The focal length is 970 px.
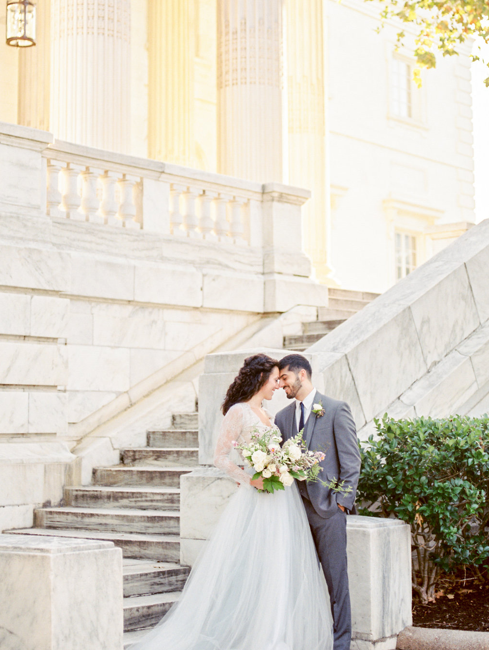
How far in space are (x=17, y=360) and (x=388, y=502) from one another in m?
4.15

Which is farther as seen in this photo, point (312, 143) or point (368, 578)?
point (312, 143)

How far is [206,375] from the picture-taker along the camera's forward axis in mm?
7941

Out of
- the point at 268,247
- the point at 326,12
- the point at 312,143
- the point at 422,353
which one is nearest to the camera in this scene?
the point at 422,353

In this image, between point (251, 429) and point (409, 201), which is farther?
point (409, 201)

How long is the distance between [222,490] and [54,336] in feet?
10.6

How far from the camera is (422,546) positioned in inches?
294

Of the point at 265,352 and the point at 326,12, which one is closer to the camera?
the point at 265,352

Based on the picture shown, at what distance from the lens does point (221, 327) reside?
12.0 meters

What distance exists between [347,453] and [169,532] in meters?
2.60

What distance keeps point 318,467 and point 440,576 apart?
224cm

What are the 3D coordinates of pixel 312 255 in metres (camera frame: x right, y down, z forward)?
(1.31, -1.34, 18.71)

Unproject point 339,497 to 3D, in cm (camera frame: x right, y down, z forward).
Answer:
(62, 113, 633)

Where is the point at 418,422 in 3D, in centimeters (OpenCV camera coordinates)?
(135, 76, 754)

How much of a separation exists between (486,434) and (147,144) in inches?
524

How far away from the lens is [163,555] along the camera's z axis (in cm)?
799

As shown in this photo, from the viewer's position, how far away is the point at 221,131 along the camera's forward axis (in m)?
14.7

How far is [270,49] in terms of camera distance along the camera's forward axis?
14599mm

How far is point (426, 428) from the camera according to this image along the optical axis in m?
7.49

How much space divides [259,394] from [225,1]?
964cm

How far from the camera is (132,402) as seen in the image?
1097 cm

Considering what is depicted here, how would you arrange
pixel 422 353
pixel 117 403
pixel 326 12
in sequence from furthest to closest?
pixel 326 12 → pixel 117 403 → pixel 422 353

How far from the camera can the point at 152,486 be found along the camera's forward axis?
957 cm
